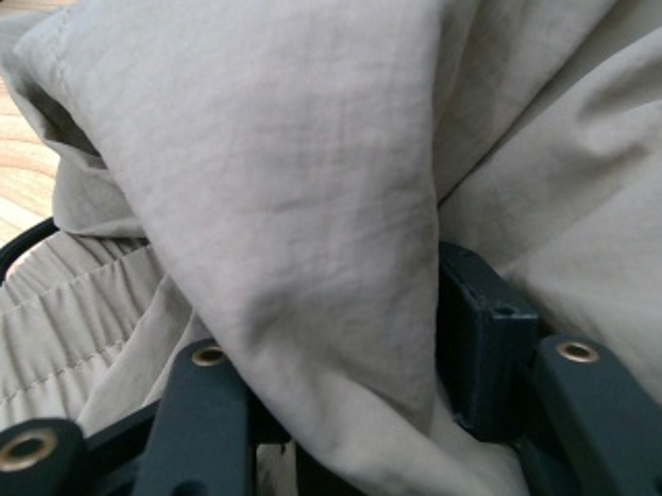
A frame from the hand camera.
Which has the larger distance to the camera, point (x=452, y=209) or point (x=149, y=156)? point (x=452, y=209)
Which has the larger distance to the camera, point (x=594, y=44) or point (x=389, y=151)? point (x=594, y=44)
What is the depth value of the garment at (x=305, y=164) (millimeters)? A rough figure will do. 65
